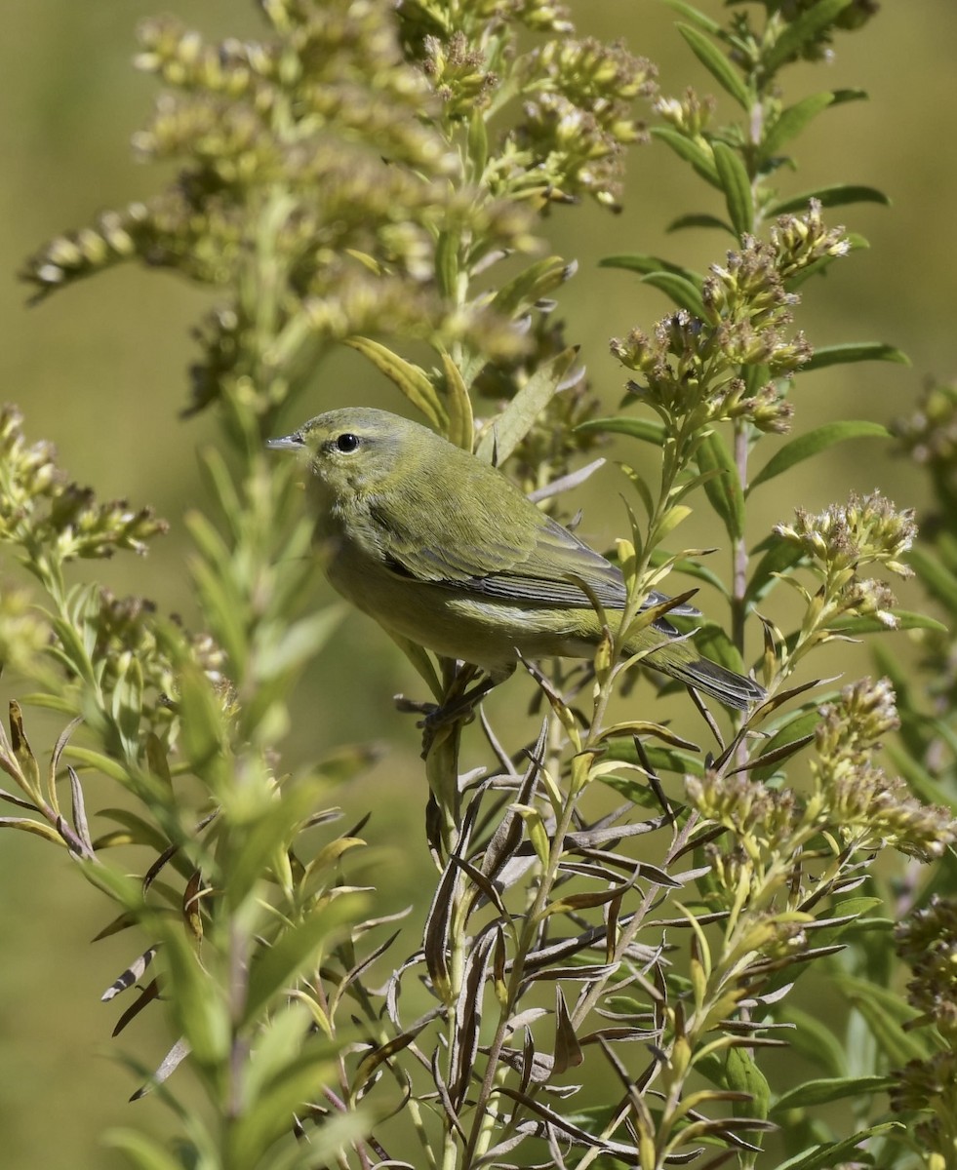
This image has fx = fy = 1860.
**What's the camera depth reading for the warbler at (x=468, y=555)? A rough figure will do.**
Looks like 38cm.

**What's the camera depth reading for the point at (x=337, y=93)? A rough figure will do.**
Looks like 20cm.

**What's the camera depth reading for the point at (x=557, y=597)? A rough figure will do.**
Looks like 38cm.

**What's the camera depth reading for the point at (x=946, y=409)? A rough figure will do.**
Looks like 33cm.

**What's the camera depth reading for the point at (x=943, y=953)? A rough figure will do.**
Looks like 23cm.

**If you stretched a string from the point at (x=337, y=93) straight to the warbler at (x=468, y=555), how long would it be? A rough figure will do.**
19cm or so.

